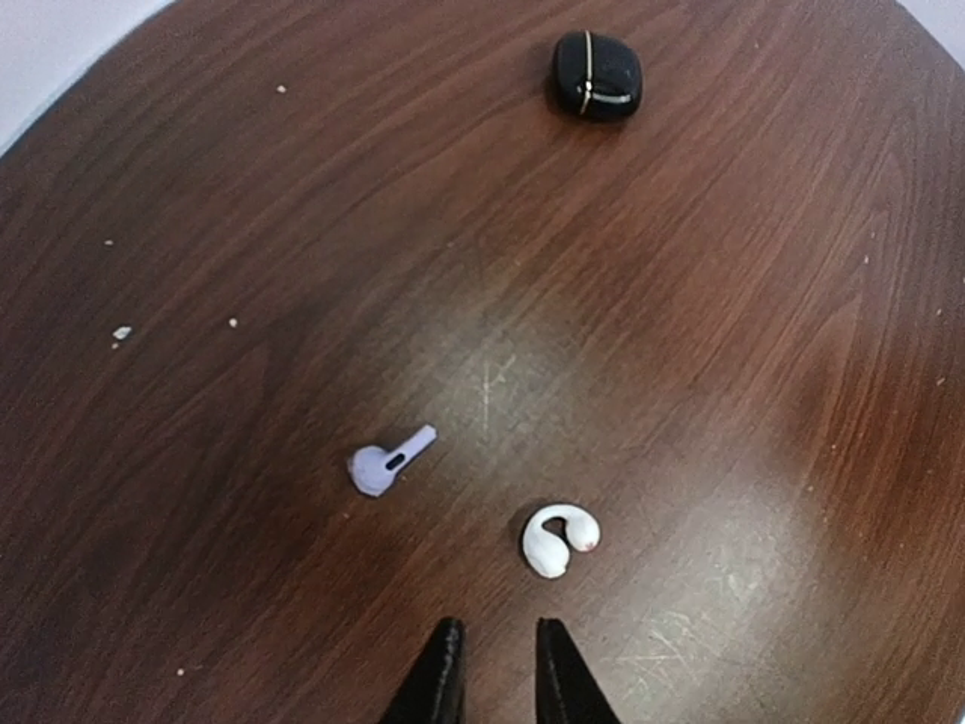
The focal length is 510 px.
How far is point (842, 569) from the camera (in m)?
0.196
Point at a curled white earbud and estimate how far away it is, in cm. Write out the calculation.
Position in the image: (548, 554)
Endpoints: (527, 562), (587, 511)
Apparent span = sqrt((587 - 527)^2 + (562 - 511)^2) = 79 px
Real span: about 2.9 cm
Distance = focal length * real span / apparent span = 510 * 2.9 / 79 = 18.7 cm
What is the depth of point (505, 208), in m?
0.209
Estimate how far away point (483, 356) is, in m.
0.194
